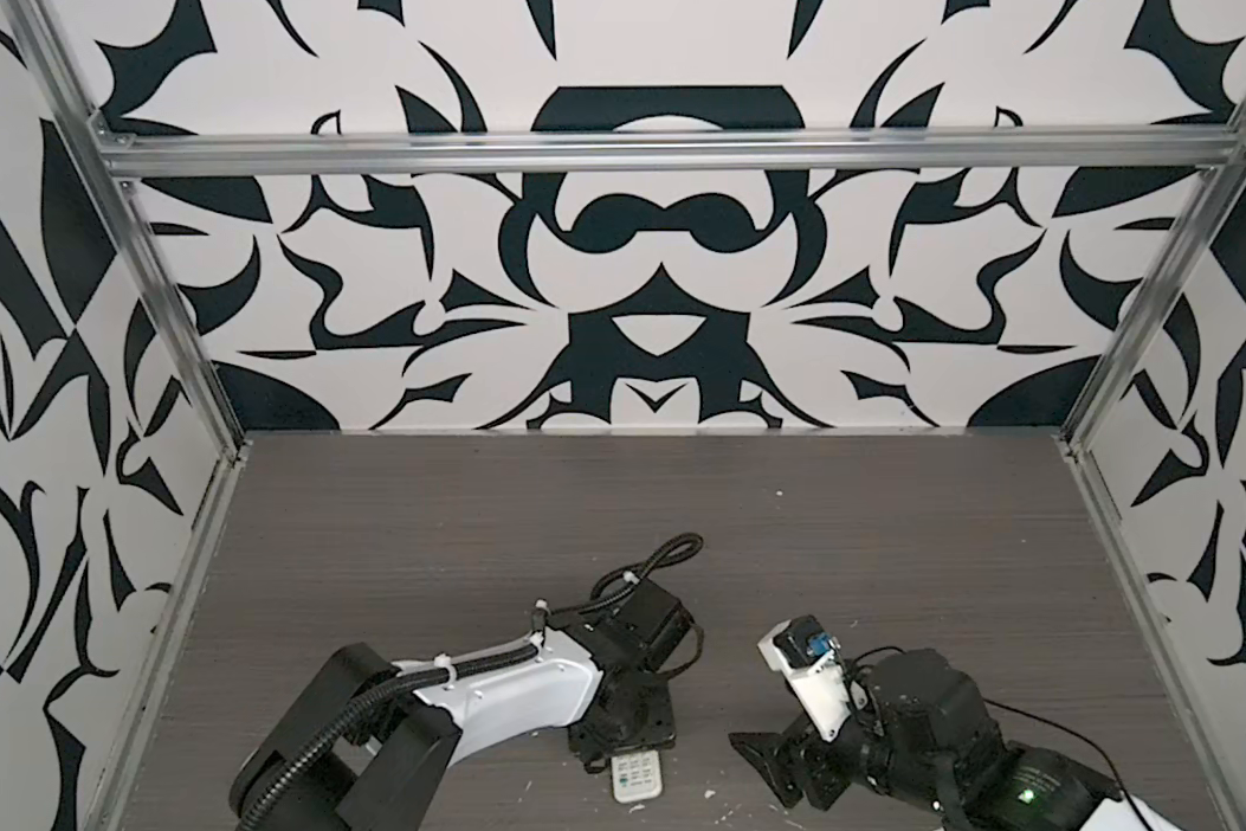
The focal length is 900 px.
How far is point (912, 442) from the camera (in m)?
1.267
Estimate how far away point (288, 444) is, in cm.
124.1
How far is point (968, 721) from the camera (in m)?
0.595
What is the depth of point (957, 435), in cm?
126.8
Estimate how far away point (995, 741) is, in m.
0.610
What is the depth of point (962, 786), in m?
0.593
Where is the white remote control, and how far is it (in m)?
(637, 780), 0.897 m
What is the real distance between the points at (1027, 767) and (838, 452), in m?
0.707
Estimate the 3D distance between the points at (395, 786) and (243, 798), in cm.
9.2
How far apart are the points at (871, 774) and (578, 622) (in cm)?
24.9
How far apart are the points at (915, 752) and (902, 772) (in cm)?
3.8
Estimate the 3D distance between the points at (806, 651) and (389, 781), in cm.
32.6
